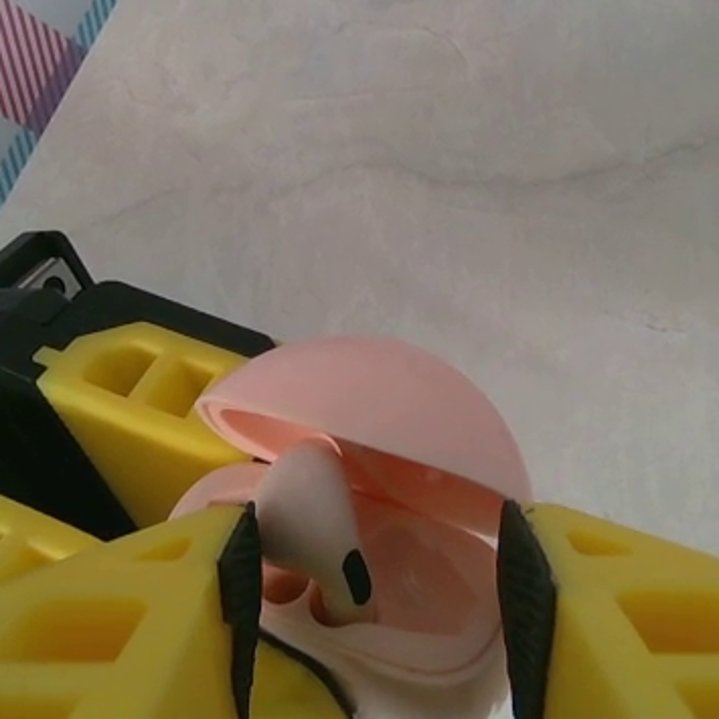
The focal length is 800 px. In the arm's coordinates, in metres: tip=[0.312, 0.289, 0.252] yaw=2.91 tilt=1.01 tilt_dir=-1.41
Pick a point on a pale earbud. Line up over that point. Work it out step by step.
Pale earbud: at (304, 497)
Where the gripper would land: (377, 546)
Gap right in the picture ≈ -0.005 m
Gap up in the picture ≈ 0.005 m
Picture right, in the arm's axes = (cos(yaw), sin(yaw)) = (cos(2.91), sin(2.91)) = (-0.973, 0.230)
Picture up, in the arm's axes = (-sin(yaw), cos(yaw)) = (-0.230, -0.973)
Move = gap right × picture right + gap up × picture up = -0.005 × (-0.973, 0.230) + 0.005 × (-0.230, -0.973) = (0.004, -0.006) m
New position = tip + move = (0.312, 0.289) + (0.004, -0.006) = (0.316, 0.283) m
Length of the move = √(0.004² + (-0.006)²) = 0.007 m
Lined up before the move (within 0.02 m)? 0.007 < 0.02, so yes
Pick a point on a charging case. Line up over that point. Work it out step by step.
Charging case: at (422, 440)
Where the gripper would land: (377, 546)
Gap right in the picture ≈ 0.006 m
Gap up in the picture ≈ 0.012 m
Picture right, in the arm's axes = (cos(yaw), sin(yaw)) = (cos(2.91), sin(2.91)) = (-0.973, 0.230)
Picture up, in the arm's axes = (-sin(yaw), cos(yaw)) = (-0.230, -0.973)
Move = gap right × picture right + gap up × picture up = 0.006 × (-0.973, 0.230) + 0.012 × (-0.230, -0.973) = (-0.009, -0.010) m
New position = tip + move = (0.312, 0.289) + (-0.009, -0.010) = (0.303, 0.279) m
Length of the move = √((-0.009)² + (-0.010)²) = 0.013 m
Lined up before the move (within 0.02 m)? 0.013 < 0.02, so yes
